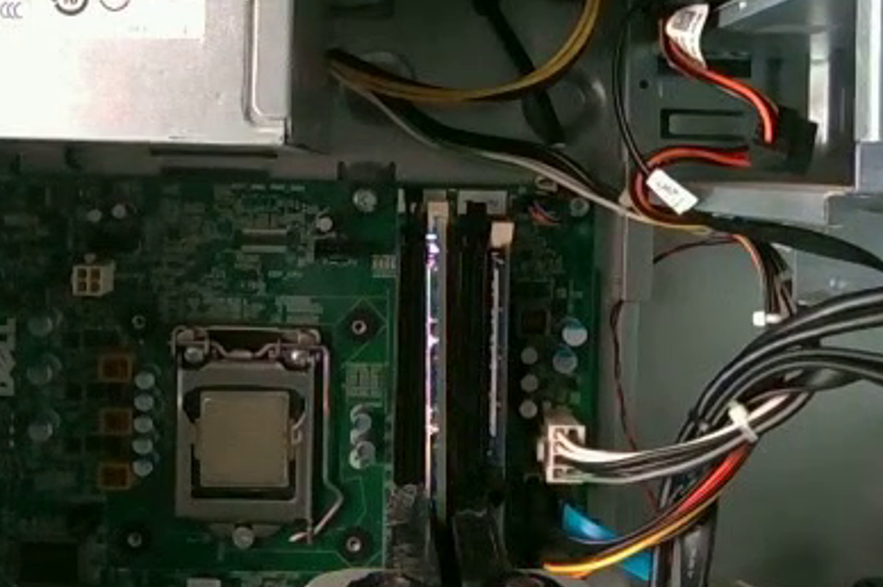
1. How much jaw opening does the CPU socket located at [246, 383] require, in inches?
1.8
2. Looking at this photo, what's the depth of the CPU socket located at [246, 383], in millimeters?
303
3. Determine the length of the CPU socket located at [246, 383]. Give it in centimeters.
6.6
